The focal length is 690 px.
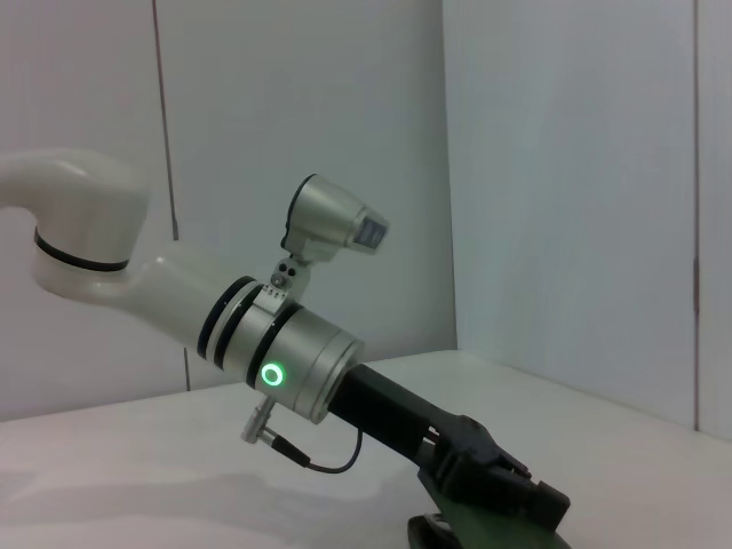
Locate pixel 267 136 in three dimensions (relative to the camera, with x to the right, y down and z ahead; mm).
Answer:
(-130, -171, 847)

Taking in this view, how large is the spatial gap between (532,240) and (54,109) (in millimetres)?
552

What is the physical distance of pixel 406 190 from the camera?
95.5cm

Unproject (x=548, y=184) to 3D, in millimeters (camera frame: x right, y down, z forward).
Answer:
(200, -106, 797)

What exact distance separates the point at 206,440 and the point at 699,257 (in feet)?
1.611

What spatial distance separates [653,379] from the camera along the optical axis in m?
0.704

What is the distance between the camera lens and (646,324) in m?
0.699

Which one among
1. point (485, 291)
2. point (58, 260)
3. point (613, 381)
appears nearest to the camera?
point (58, 260)

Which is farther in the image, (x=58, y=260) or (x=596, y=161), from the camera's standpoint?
(x=596, y=161)

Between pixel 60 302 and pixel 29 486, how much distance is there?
244mm

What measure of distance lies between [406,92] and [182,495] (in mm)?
599

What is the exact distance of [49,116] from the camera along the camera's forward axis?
0.734m

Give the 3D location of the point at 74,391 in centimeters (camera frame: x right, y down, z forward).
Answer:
(-33.5, 12.9, 78.4)

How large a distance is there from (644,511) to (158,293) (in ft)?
1.244

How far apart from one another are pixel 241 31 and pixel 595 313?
0.516 m

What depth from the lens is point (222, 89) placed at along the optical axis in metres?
0.814

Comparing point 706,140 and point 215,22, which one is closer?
point 706,140

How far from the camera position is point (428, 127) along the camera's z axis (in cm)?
95.7

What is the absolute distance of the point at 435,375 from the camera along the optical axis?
88.5cm

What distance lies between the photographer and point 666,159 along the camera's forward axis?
0.649m

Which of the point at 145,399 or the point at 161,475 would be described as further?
the point at 145,399

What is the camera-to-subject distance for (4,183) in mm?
412

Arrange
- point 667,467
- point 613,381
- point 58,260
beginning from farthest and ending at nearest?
point 613,381
point 667,467
point 58,260
